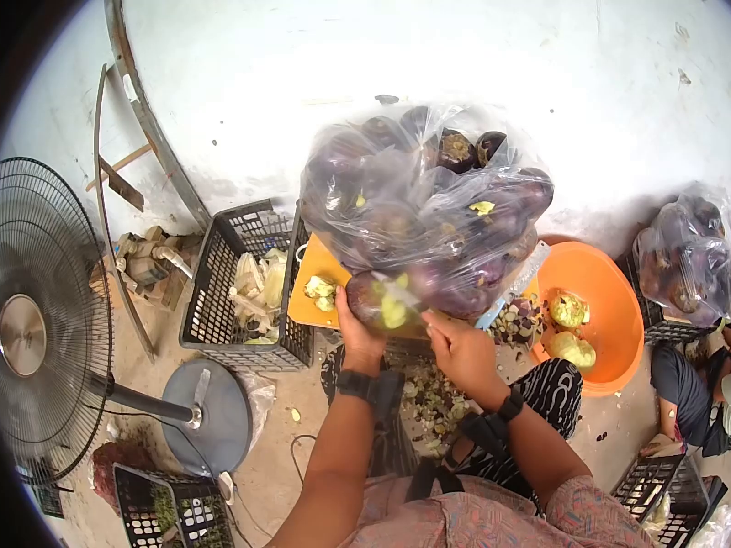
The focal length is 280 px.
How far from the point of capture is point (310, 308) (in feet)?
2.061

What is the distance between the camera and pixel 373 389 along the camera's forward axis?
0.375 metres

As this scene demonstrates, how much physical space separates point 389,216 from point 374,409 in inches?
11.29

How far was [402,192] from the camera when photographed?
45.1 centimetres

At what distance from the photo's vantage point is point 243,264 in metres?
1.025

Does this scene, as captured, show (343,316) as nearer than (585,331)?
Yes

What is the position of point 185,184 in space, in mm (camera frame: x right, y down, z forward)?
(-709, -351, 885)

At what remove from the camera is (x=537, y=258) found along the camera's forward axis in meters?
0.632

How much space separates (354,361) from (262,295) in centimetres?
63.4

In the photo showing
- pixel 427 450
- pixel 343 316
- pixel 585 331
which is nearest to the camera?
pixel 343 316

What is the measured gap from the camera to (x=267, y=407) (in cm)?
78.1

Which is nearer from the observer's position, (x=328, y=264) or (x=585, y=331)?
(x=328, y=264)

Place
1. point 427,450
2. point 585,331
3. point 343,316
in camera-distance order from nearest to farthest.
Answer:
1. point 343,316
2. point 427,450
3. point 585,331

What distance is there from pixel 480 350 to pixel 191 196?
1122 millimetres

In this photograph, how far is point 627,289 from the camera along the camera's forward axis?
0.664 m

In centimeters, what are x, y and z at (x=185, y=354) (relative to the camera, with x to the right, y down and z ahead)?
(-71.7, 29.3, 90.0)

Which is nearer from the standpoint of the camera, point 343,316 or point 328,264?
point 343,316

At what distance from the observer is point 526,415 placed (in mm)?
284

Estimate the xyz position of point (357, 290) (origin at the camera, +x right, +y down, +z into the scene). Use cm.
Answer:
(-1.2, 2.4, 41.3)

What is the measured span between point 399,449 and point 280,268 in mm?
729

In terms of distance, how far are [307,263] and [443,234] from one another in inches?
15.58

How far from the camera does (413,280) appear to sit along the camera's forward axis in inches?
17.91

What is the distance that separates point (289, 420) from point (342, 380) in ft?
1.807
